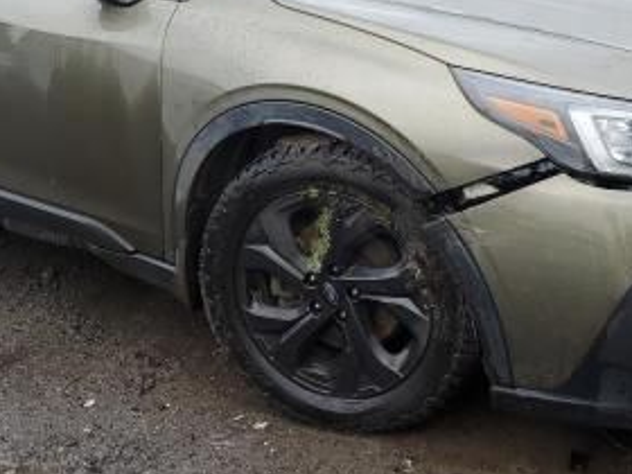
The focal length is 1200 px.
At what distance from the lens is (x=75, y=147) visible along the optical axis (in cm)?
358

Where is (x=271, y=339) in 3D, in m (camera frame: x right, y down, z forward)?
(-0.12, 0.27, 3.29)

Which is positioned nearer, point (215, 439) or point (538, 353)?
point (538, 353)

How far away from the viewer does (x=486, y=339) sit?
2858mm

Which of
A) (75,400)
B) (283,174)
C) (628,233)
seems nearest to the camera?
(628,233)

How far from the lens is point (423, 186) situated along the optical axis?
2835 millimetres

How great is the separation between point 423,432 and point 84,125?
1313mm

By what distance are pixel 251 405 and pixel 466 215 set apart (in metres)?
1.04

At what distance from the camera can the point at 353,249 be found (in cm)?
305

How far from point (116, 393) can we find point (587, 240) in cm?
165

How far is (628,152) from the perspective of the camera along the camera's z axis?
2669 mm

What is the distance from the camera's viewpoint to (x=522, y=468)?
307 centimetres

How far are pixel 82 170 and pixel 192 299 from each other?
0.52 metres

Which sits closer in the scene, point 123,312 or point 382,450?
point 382,450

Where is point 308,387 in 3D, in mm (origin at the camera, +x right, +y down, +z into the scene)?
(-21, 400, 3278)

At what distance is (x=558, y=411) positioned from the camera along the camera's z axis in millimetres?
2828

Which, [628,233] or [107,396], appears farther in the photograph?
[107,396]

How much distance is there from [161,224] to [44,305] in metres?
1.10

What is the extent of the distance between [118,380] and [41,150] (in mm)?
747

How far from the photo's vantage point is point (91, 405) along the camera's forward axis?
363 cm

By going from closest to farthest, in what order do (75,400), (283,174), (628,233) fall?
(628,233) → (283,174) → (75,400)

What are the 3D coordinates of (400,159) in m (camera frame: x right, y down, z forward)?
(0.20, -0.19, 2.87)

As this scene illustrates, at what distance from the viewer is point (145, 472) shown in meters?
3.24
